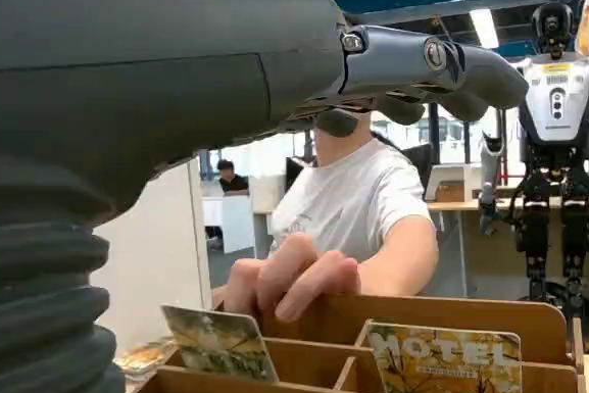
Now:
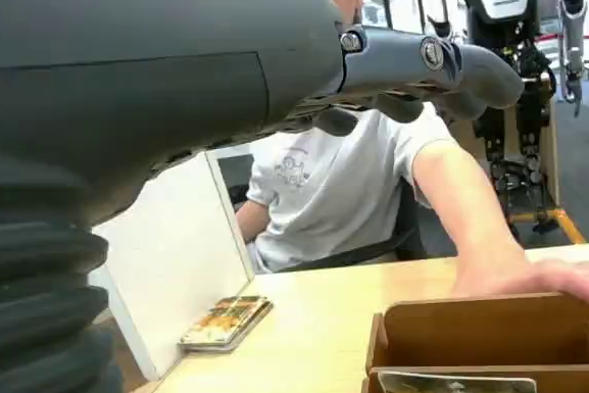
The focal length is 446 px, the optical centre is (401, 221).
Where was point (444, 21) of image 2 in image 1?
[497, 138]
